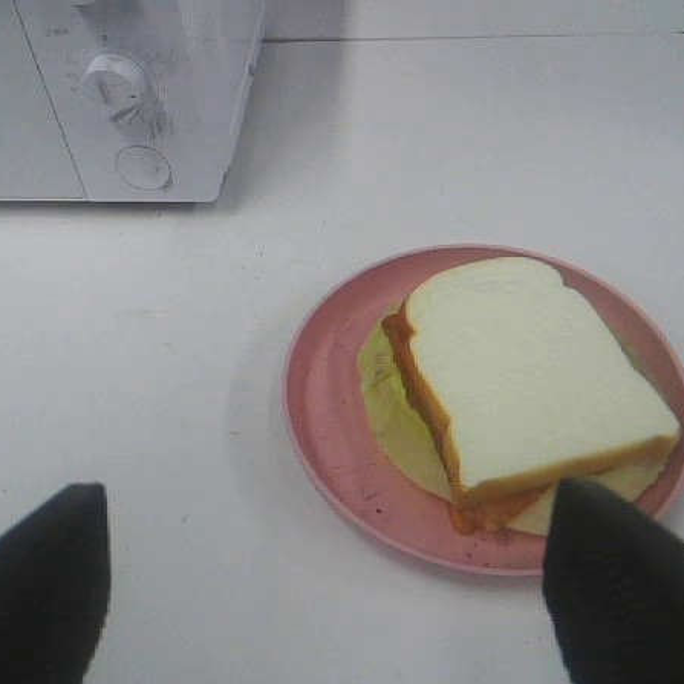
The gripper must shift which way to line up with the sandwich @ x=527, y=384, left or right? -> Right, judging by the image.
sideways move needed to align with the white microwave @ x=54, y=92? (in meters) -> That's 0.158 m to the left.
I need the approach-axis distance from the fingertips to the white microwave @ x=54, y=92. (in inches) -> Roughly 15.4 in.
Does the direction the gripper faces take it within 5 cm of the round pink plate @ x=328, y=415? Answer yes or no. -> No
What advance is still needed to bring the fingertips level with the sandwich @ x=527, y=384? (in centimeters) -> 23.5 cm from the fingertips.
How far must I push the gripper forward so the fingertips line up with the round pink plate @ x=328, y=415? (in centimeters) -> 27.7 cm in the pointing direction.
